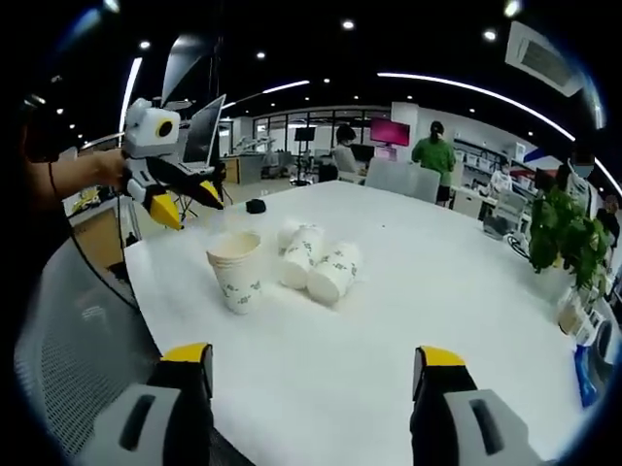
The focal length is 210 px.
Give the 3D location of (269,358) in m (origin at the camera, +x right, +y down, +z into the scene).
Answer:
(-0.047, 0.123, 0.206)

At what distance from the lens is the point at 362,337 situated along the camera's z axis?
238 mm

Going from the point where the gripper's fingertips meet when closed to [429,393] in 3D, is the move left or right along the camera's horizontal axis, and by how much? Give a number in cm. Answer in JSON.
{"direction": "right", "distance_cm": 3.6}

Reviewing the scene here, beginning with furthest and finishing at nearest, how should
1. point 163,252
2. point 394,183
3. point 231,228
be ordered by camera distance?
point 394,183 → point 231,228 → point 163,252

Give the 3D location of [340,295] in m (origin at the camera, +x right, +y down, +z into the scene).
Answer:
(0.040, 0.062, 0.272)

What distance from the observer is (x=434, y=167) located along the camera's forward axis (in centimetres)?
183.3

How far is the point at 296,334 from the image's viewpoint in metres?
0.24

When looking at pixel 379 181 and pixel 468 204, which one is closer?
pixel 379 181

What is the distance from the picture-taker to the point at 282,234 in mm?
386

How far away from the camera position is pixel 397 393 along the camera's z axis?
0.537 ft

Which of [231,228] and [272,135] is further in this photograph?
[272,135]

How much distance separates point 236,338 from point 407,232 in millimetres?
527

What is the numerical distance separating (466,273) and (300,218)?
0.47 meters

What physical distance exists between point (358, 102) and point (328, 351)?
599.3 centimetres

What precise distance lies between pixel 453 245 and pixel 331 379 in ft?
1.75

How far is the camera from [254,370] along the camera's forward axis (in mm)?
189

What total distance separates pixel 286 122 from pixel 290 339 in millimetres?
6130

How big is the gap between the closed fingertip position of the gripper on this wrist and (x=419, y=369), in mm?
64

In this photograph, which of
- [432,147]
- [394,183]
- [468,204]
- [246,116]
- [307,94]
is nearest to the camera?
[394,183]

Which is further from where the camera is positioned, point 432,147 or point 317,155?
point 317,155

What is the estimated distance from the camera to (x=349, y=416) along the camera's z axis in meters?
0.14

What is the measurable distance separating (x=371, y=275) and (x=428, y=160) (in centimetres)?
218.1

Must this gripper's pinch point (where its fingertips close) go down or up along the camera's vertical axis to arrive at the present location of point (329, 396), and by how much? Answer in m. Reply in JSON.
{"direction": "down", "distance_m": 0.092}

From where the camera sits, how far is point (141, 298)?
0.843 feet

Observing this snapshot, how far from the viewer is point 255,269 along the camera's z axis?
9.40 inches

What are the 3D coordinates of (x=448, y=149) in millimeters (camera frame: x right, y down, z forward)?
(1523, -1112, 1700)

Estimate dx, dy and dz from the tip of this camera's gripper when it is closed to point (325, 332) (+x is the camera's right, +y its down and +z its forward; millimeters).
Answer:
(6, 50, 117)
